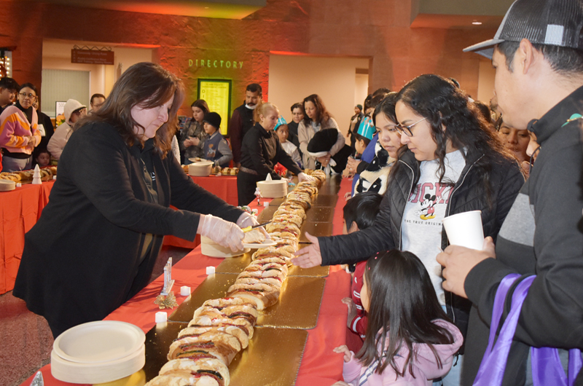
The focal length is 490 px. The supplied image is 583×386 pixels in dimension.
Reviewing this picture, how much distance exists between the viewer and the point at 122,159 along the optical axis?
192 centimetres

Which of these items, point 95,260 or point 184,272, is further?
point 184,272

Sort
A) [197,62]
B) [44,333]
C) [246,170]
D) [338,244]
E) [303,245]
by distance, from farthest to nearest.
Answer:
1. [197,62]
2. [246,170]
3. [44,333]
4. [303,245]
5. [338,244]

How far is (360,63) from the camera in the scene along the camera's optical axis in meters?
12.8

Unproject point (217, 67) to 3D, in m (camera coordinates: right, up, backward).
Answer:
(-1.54, 2.62, -10.15)

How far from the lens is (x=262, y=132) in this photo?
5238mm

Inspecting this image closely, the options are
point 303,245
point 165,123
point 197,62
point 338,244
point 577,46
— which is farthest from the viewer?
point 197,62

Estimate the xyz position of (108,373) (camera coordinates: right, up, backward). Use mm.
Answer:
(-492, -488, -1313)

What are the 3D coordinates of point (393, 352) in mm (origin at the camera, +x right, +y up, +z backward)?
(308, -482, -1468)

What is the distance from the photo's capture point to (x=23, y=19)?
29.4 ft

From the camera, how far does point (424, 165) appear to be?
6.21ft

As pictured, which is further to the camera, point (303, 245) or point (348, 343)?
point (303, 245)

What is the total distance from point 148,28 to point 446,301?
9.50m

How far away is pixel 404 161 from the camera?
6.20ft

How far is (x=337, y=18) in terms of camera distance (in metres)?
10.4

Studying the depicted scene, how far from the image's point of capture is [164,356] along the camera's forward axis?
148 cm

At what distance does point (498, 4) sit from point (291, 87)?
15.5ft

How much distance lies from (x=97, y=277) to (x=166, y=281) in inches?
10.7

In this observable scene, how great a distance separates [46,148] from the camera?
683cm

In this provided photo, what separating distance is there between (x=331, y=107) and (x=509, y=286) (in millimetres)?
11025

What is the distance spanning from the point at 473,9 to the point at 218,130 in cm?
569

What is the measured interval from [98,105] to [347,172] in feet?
12.5

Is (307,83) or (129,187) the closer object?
(129,187)
